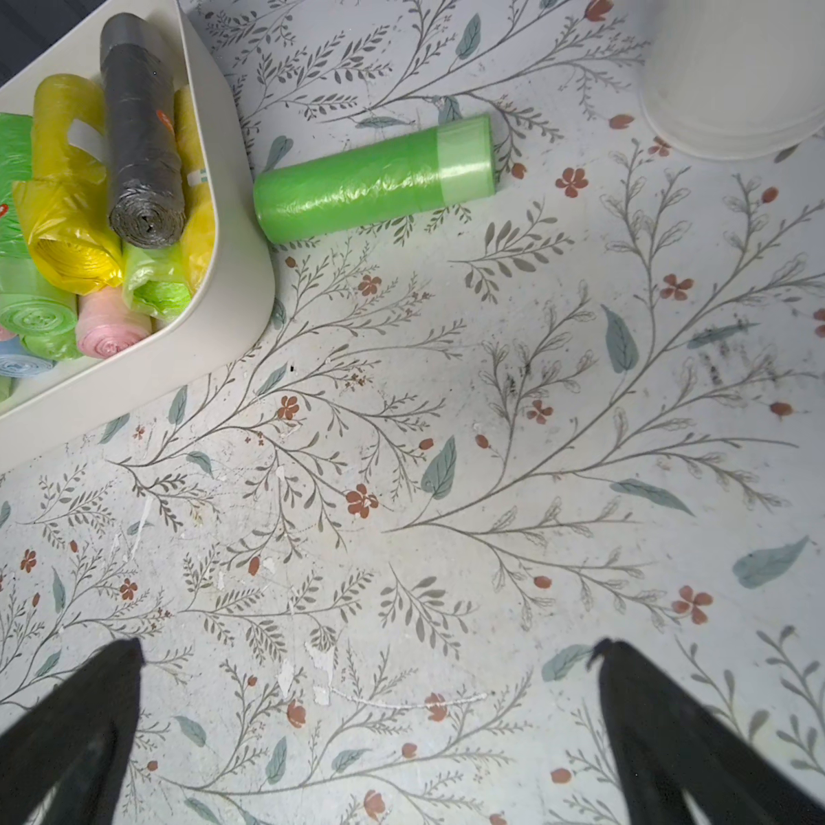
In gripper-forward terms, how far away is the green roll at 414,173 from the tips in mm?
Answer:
223
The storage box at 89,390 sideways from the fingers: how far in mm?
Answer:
171 left
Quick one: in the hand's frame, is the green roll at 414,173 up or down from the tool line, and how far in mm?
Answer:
80 up
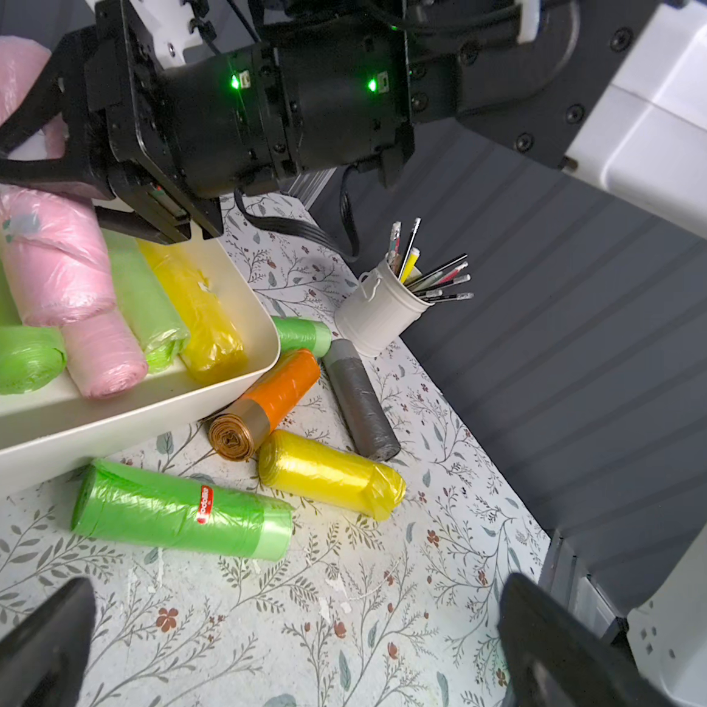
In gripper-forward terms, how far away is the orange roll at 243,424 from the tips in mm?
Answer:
215
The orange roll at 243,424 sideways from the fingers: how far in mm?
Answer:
41 left
